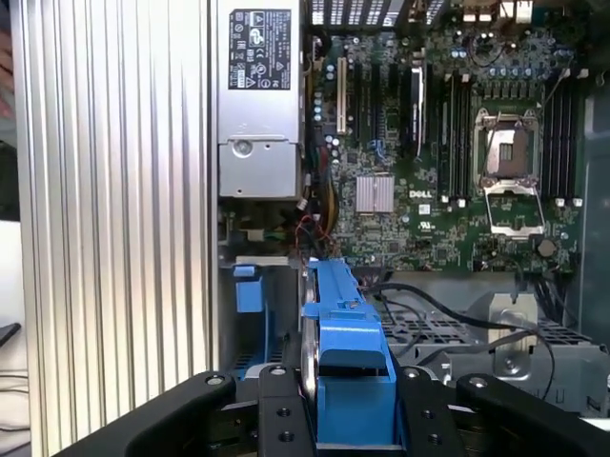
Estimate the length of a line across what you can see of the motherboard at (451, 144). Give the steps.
True size ≈ 30.6 cm
Endpoints: (323, 140), (579, 149)
Size in the image = √((579 - 323)² + (149 - 140)²) = 256 px
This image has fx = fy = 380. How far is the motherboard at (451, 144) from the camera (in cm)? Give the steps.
Distance = focal length · true size / size in the image = 380 · 30.6 / 256 = 45.4 cm
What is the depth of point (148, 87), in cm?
47.4
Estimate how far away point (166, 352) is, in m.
0.49
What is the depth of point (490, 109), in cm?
44.5
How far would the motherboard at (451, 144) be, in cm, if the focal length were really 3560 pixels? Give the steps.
Distance = focal length · true size / size in the image = 3560 · 30.6 / 256 = 425.5 cm
